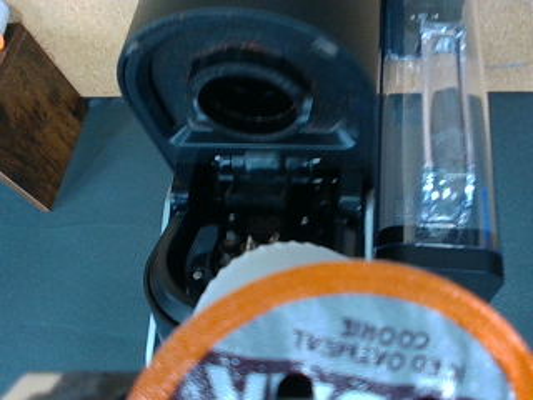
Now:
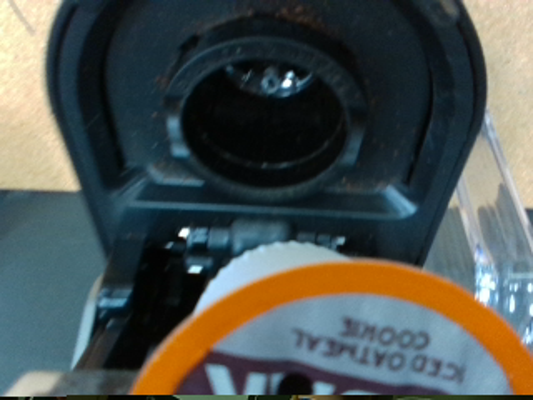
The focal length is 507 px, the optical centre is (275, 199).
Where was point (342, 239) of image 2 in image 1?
[317, 159]
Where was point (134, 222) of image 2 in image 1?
[185, 154]
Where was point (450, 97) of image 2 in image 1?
[352, 86]
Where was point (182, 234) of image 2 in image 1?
[216, 158]
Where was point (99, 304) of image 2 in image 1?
[171, 201]
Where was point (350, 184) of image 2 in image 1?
[315, 126]
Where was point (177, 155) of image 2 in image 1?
[201, 120]
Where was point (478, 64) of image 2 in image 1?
[361, 70]
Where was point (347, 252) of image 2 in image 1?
[321, 167]
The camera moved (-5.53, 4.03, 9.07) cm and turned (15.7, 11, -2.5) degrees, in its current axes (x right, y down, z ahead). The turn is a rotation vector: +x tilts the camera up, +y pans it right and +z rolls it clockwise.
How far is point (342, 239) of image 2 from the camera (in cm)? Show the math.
Same point in image 1: (317, 159)
Lens distortion: small
With the camera's turn undone = (317, 159) rotated by (-15.7, -11, 2.5) degrees = (217, 300)
Shift in x = 217 - 342 = -125 px
Pixels from centre = 217 - 275 = -58 px
Depth = (focal length * move right - pixels from centre * move ahead) / shift = (507 * (-5.53) - (-58) * 9.07) / (-125) = (-2803.71 - (-526.06)) / (-125) = -2277.65 / (-125) = 18.2 cm
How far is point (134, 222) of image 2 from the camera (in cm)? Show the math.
Same point in image 1: (185, 154)
Lens distortion: small
With the camera's turn undone = (185, 154) rotated by (-15.7, -11, 2.5) degrees = (76, 289)
Shift in y = 289 - 222 = 67 px
Pixels from centre = 289 - 199 = 90 px
Depth = (focal length * move down - pixels from centre * move ahead) / shift = (507 * 4.03 - 90 * 9.07) / 67 = (2043.21 - 816.3) / 67 = 1226.91 / 67 = 18.3 cm
